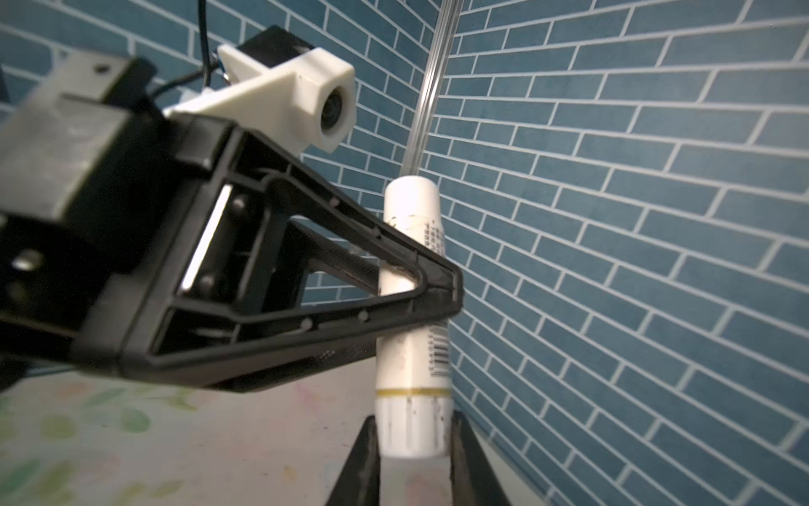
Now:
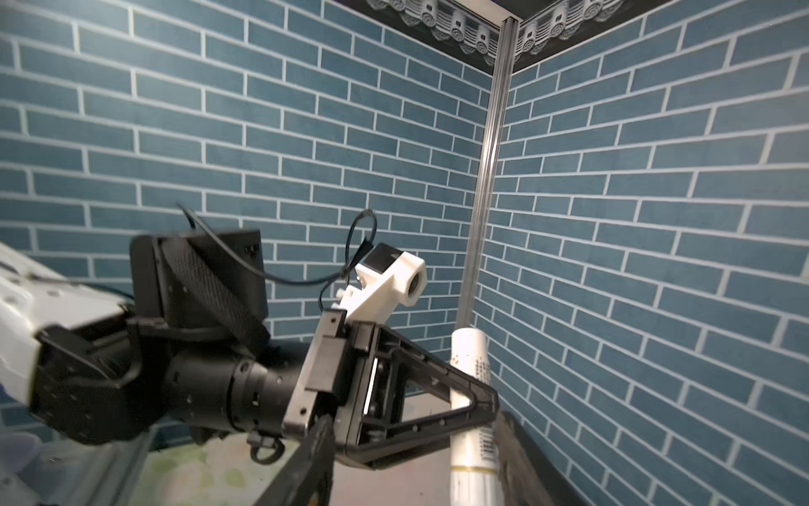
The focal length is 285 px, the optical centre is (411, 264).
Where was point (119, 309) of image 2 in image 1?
out of view
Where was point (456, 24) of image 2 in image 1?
out of view
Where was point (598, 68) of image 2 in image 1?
out of view
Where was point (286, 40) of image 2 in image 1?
out of view
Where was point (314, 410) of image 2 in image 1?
moved
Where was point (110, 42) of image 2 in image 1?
out of view
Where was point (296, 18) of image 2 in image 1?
out of view
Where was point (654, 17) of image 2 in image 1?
out of view
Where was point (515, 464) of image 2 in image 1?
on the gripper
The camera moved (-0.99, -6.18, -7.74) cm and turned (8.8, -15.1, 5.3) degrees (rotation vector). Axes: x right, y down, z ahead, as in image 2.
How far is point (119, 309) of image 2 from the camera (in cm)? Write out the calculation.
Match in image 1: out of view, so can't triangulate
Depth by eye ≈ 20.8 cm
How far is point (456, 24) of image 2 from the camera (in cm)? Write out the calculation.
Match in image 1: out of view, so can't triangulate
Depth by eye ≈ 68.8 cm
